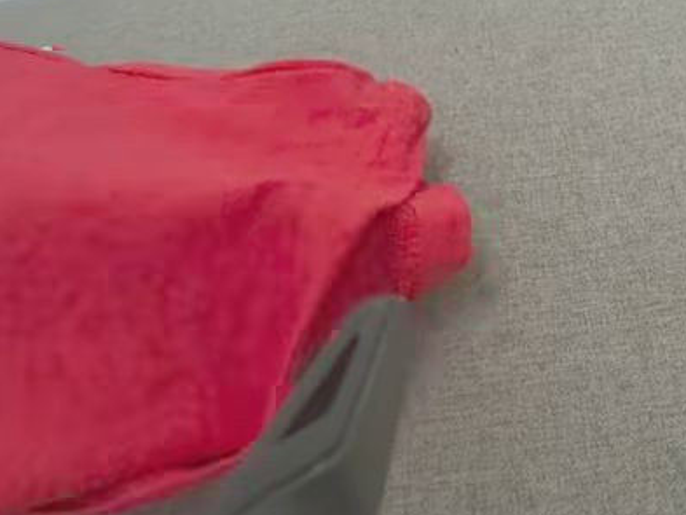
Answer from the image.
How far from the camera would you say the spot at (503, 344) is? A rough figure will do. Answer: 8 in.
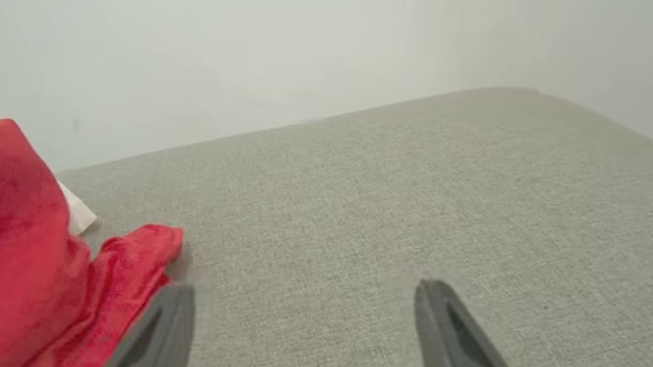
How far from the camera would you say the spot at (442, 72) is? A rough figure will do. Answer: 28 in.
